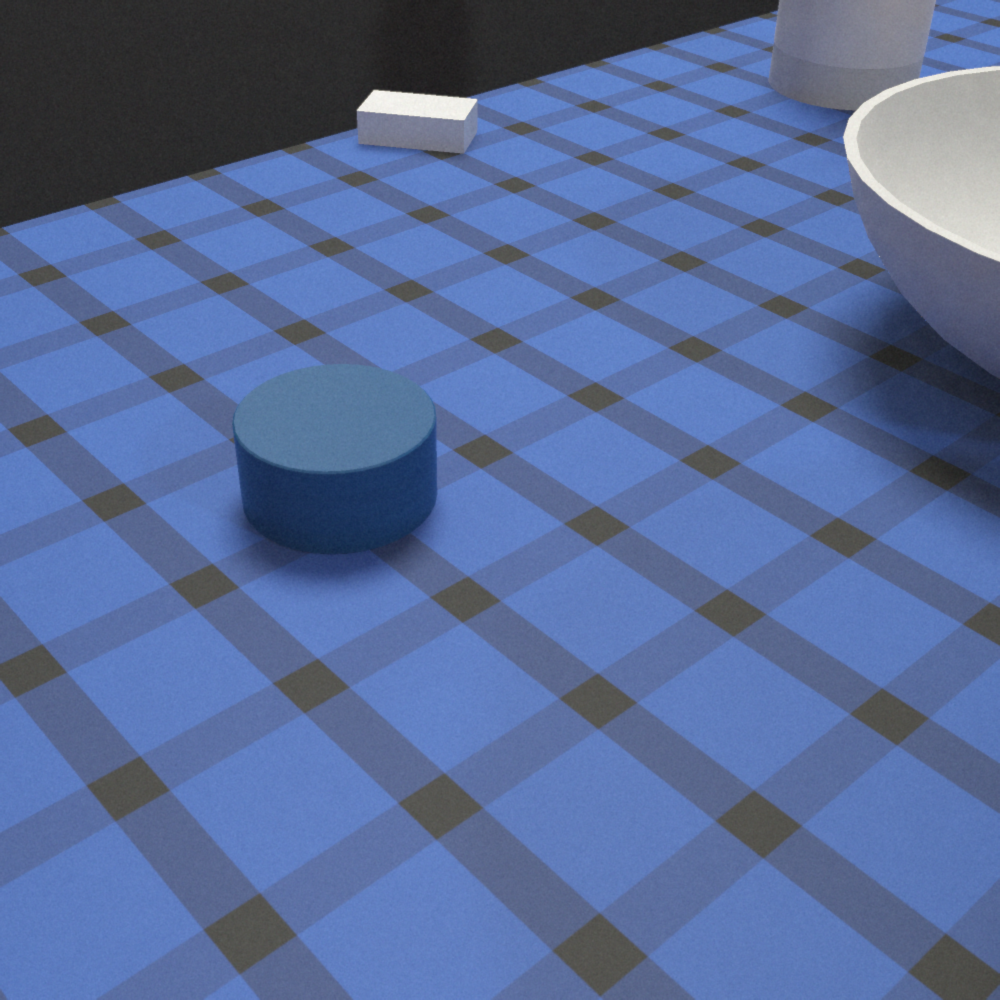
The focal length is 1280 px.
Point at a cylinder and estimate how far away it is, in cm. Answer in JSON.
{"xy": [336, 458], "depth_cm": 24.6}
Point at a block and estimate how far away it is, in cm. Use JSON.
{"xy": [417, 121], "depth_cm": 42.3}
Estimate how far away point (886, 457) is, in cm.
28.5
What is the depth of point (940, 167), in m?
0.349
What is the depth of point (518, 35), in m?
0.731
